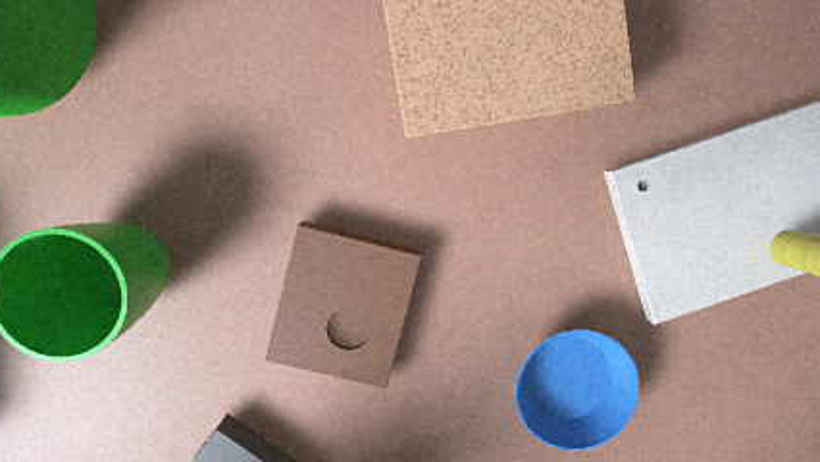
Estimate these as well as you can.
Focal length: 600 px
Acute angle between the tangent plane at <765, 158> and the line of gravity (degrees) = 90 deg
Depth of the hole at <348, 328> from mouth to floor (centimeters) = 0.4 centimeters
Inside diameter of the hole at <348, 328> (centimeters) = 1.9 centimeters
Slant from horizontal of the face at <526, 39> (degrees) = 0 deg
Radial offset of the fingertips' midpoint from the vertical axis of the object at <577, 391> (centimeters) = 6.3 centimeters
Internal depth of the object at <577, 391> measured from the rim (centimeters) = 1.5 centimeters
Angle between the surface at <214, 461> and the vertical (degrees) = 90 deg
